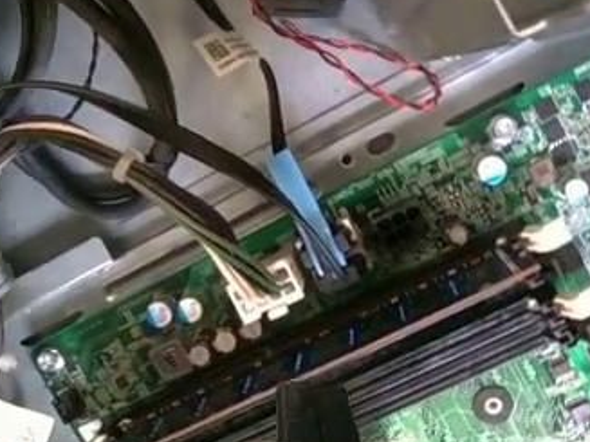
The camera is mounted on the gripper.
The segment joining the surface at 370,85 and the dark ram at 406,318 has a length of 72 millimeters.
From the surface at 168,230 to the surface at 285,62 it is 65 millimeters.
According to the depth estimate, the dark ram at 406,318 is 193 millimeters from the camera.
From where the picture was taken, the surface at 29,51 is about 187 millimeters away.
